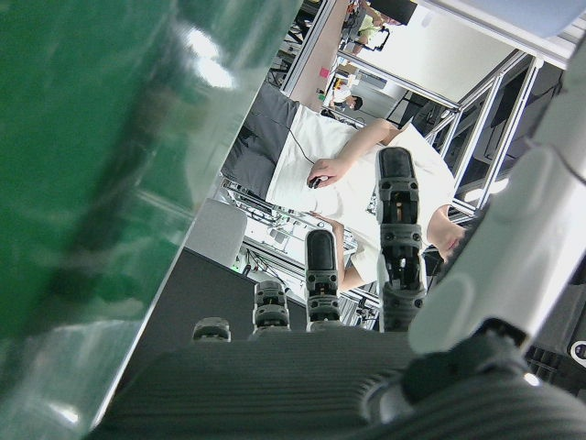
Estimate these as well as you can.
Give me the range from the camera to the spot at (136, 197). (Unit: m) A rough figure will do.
0.13 m
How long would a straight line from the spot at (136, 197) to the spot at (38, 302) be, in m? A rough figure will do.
0.04 m
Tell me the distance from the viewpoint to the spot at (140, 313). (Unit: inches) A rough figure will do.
7 in
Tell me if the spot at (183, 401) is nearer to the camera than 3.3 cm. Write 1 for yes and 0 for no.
0
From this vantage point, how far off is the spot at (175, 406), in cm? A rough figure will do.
8 cm
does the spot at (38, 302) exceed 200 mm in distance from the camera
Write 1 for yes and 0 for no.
0
